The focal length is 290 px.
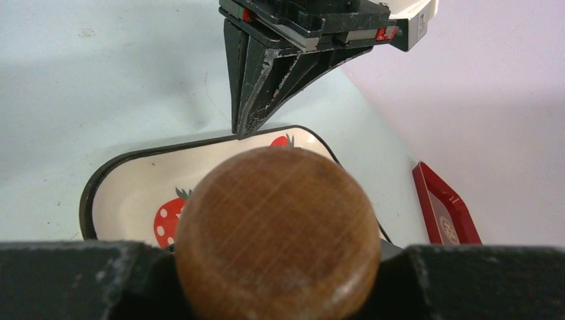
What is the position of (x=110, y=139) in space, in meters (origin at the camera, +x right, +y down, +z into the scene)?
(-0.117, -0.015, 0.192)

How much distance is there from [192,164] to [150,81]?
0.086 m

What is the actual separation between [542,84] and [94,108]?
64.1cm

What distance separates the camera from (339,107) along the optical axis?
0.490 m

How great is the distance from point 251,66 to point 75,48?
0.471 feet

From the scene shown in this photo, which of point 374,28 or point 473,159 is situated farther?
point 473,159

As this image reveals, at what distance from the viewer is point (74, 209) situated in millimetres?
156

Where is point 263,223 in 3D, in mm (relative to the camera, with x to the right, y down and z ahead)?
(-5, 13, 61)

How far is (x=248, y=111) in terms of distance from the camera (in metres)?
0.199

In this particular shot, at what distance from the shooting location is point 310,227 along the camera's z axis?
0.061m

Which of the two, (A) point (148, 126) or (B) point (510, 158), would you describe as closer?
(A) point (148, 126)

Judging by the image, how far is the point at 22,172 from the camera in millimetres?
150

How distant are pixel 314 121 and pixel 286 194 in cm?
34.6

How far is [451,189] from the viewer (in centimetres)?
58.8

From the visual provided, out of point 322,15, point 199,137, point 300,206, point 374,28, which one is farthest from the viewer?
point 199,137

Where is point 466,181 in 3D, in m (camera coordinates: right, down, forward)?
(0.383, 0.042, 0.599)

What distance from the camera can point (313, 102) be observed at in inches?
17.00

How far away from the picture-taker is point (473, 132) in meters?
0.556

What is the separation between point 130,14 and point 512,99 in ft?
1.976

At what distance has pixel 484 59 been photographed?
0.500m

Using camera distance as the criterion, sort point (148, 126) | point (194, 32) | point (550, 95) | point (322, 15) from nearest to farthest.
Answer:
point (322, 15), point (148, 126), point (194, 32), point (550, 95)

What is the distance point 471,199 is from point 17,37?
0.734 meters

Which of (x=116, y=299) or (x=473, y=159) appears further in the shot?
(x=473, y=159)
